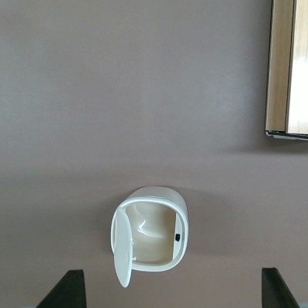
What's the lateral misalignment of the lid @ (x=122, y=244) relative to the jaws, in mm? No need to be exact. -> left 116 mm
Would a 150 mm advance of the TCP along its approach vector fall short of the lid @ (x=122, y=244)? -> yes
